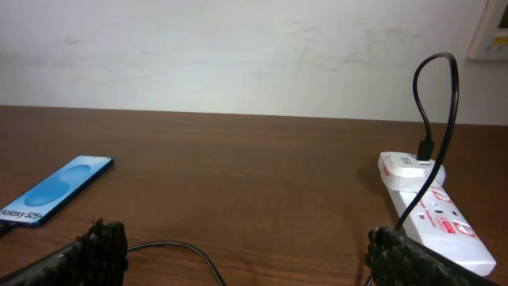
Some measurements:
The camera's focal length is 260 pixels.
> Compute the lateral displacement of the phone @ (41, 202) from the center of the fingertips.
Left by 0.297m
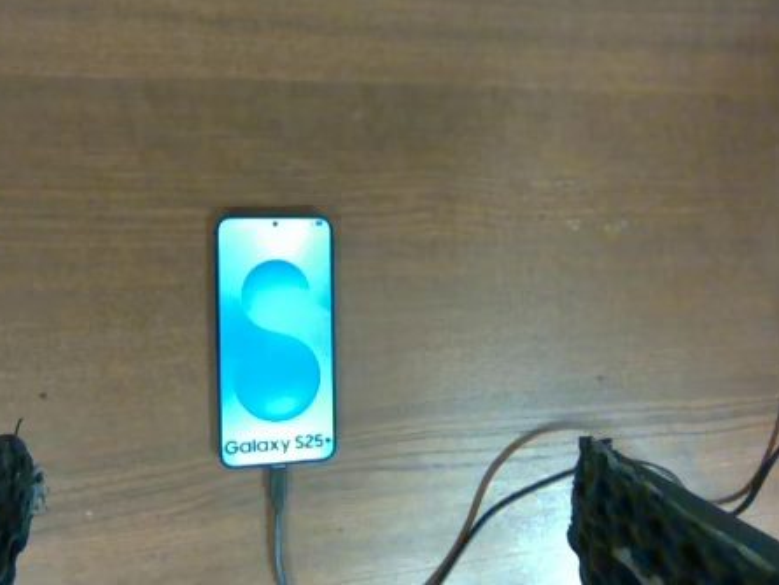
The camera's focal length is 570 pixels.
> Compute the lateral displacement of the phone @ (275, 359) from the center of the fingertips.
Left by 0.024m
